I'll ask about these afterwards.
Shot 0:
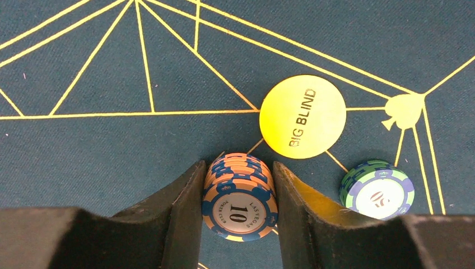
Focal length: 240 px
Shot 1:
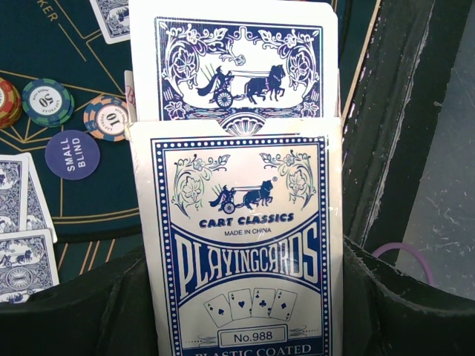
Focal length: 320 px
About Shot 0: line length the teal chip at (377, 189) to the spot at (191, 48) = 13.0cm
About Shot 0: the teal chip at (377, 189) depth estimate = 13.9cm
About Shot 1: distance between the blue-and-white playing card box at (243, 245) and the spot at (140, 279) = 3.1cm
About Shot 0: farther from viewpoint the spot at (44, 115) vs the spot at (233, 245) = The spot at (233, 245)
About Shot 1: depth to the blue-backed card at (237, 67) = 9.7cm
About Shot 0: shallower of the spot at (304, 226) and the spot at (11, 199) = The spot at (304, 226)
